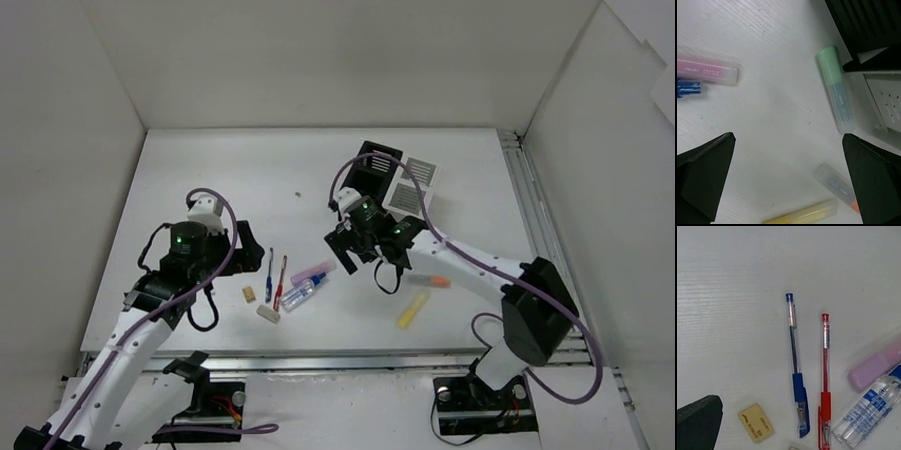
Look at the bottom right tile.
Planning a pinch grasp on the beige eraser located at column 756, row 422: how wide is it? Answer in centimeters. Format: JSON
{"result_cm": 2.2}
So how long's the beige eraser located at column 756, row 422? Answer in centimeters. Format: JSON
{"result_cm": 3.4}
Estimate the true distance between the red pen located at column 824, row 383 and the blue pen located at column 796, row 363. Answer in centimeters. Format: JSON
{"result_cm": 3.7}
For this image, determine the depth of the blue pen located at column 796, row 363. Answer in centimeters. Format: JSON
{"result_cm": 31.2}
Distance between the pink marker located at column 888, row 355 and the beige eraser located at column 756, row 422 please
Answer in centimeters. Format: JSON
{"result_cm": 15.7}
